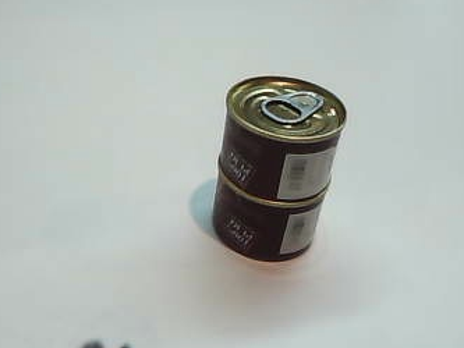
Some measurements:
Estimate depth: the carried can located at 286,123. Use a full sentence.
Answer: The carried can located at 286,123 has a depth from the camera of 27.3 cm.
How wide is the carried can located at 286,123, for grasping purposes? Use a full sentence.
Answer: The width of the carried can located at 286,123 is 4.8 cm.
